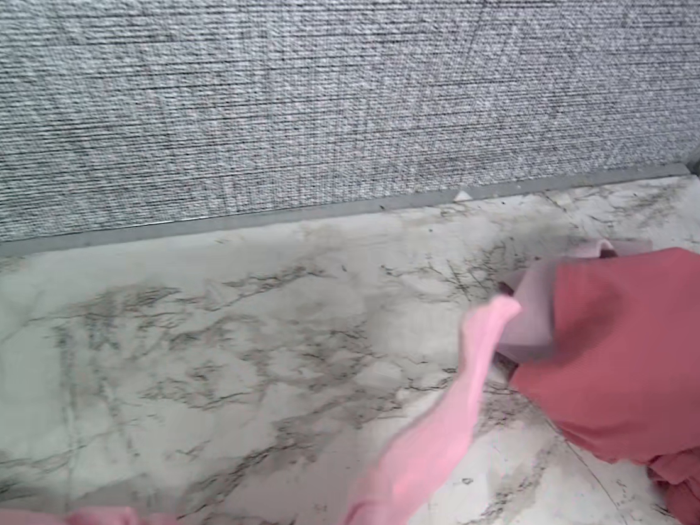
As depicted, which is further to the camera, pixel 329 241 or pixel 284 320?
pixel 329 241

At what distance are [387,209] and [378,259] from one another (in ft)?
0.231

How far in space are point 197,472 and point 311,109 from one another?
324mm

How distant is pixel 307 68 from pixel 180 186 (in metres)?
0.171

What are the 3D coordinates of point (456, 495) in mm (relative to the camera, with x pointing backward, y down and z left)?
(-323, 176, -86)

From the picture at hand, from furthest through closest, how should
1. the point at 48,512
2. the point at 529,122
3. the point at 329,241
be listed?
1. the point at 529,122
2. the point at 329,241
3. the point at 48,512

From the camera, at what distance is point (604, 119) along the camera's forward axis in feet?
1.773

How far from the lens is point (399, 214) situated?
49.1 cm

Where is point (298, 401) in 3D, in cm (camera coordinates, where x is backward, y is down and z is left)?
(-35.3, 11.3, 4.5)

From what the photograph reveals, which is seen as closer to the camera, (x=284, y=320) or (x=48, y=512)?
(x=48, y=512)

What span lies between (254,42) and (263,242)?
168 mm

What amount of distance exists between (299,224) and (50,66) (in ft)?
0.786

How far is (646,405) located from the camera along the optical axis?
305 mm

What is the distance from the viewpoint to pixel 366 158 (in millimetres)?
486

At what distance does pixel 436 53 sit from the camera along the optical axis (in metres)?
0.423

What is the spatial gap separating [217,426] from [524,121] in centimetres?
45.1

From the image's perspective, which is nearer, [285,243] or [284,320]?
[284,320]

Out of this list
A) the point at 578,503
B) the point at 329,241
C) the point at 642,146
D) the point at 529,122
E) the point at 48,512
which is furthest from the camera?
the point at 642,146

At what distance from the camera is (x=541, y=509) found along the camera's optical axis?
324 millimetres

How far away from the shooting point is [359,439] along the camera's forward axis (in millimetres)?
341

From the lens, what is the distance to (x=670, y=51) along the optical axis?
0.492 meters

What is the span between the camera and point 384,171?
0.504 metres

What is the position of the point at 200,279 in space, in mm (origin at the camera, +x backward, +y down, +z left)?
(-413, 17, 147)
